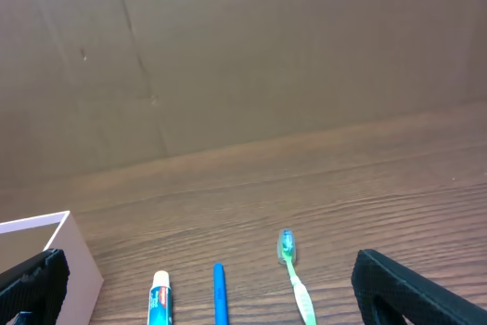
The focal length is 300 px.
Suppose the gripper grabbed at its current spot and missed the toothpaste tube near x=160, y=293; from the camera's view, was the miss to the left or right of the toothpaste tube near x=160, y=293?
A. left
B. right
B. right
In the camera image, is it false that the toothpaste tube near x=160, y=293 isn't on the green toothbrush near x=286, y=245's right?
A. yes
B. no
B. no
